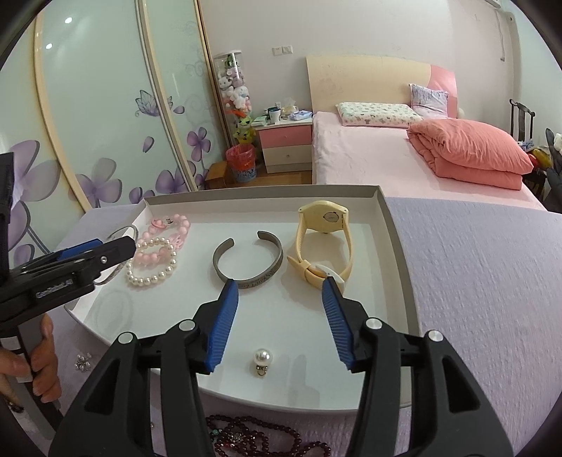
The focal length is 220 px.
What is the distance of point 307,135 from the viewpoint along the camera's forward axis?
1.650m

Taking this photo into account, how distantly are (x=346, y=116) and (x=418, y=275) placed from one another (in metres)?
1.533

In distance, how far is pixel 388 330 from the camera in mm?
68

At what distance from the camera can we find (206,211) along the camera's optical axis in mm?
272

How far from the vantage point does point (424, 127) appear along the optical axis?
0.896m

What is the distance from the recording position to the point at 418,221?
213 mm

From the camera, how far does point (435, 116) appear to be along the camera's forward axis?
129.9 cm

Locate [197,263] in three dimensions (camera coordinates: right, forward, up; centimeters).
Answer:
(-8.7, 21.3, -3.7)

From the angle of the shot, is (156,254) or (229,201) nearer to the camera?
(156,254)

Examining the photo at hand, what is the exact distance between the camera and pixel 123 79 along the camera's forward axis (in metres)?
0.734

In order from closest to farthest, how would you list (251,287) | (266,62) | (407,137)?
(251,287), (407,137), (266,62)

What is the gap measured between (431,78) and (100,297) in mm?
2453

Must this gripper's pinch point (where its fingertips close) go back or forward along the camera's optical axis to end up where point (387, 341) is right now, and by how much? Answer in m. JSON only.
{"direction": "back", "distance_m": 0.066}

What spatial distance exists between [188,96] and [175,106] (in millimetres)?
223

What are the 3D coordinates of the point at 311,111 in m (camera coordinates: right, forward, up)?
(0.286, 1.796, 1.089)

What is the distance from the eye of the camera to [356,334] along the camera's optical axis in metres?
0.071

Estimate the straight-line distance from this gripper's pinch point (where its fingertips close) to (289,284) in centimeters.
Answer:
5.3

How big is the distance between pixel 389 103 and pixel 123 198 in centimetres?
214.9

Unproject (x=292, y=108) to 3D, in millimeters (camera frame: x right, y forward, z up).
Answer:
(110, 1712, 1062)

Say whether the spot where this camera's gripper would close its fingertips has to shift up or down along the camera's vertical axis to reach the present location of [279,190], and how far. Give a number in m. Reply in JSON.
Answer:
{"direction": "up", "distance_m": 0.079}

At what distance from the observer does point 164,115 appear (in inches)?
44.47

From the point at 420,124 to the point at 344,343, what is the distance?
1.338m

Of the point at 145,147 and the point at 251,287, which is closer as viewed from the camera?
the point at 251,287

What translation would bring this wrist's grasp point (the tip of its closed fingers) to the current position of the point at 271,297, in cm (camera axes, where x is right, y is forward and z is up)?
(-0.9, 4.4, -2.0)

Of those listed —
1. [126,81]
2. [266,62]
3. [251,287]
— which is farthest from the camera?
[266,62]

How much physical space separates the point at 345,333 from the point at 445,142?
1030 millimetres

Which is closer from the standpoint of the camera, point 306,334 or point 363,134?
point 306,334
